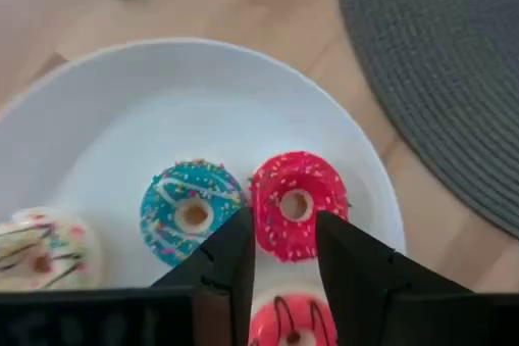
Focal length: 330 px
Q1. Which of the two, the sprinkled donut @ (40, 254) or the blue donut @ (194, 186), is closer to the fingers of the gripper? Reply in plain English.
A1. When the sprinkled donut @ (40, 254) and the blue donut @ (194, 186) are compared by distance to the fingertips, the closer is the blue donut.

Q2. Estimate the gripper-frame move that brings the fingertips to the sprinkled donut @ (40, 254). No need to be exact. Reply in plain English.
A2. Using the gripper's own axes, the move from the fingertips to the sprinkled donut @ (40, 254) is 10 centimetres to the left, 3 centimetres down and 2 centimetres forward.

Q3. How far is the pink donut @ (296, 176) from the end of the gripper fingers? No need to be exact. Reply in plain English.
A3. The distance separating the pink donut @ (296, 176) from the fingertips is 5 centimetres.

